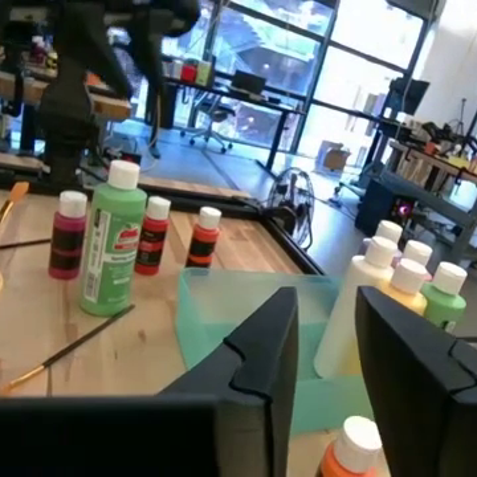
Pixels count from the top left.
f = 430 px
Operator: In the direction the gripper is pointing, how far off is the white cap @ (357, 445)? Use centimeters. Reply in plain English.
Robot: 10.1 centimeters forward.
Operator: Which way and how far, horizontally and vertically, to line the fingers up with the white cap @ (357, 445)? Use centimeters. Reply in plain English.
Robot: 2.7 centimeters right and 15.5 centimeters down, then it's aligned.
